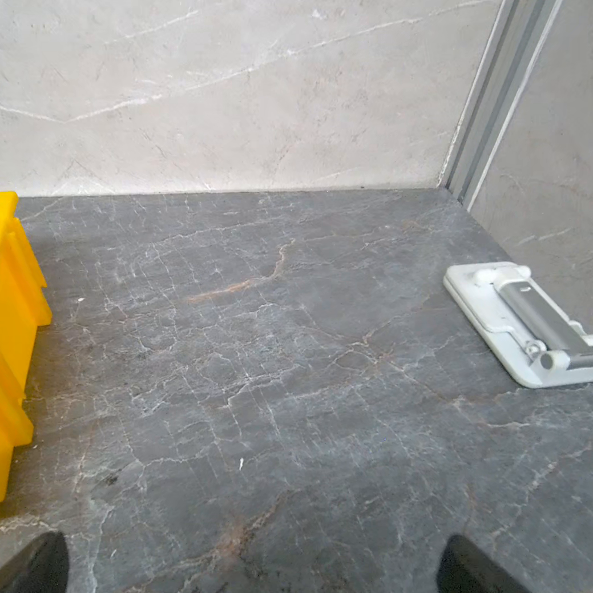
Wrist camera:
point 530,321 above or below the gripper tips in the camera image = above
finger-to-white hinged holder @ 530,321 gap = 25.5 cm
